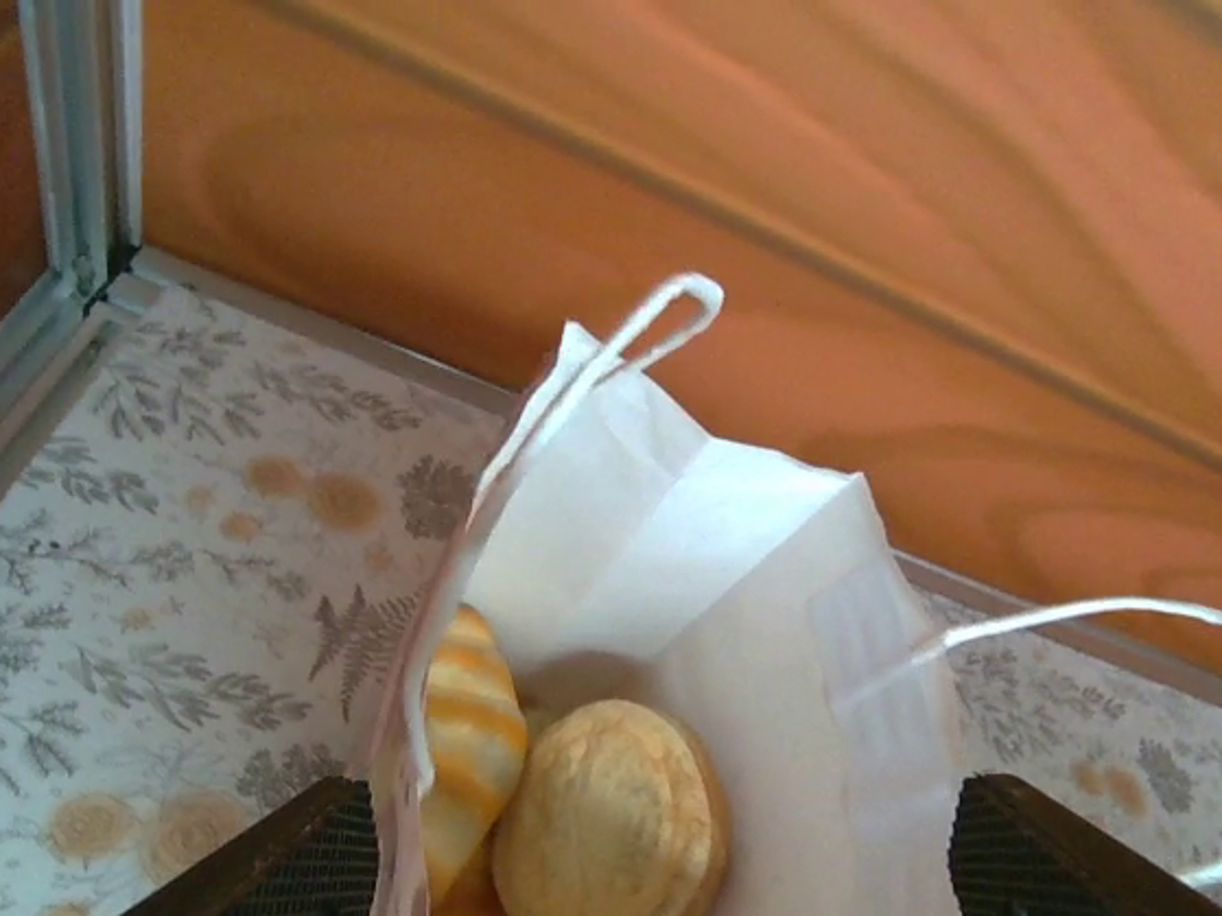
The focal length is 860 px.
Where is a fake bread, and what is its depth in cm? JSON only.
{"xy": [606, 834], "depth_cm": 29.4}
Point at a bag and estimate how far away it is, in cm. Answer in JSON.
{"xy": [683, 536], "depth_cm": 30.3}
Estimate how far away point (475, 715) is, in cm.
31.2
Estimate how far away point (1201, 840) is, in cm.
65.9
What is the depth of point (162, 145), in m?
0.504
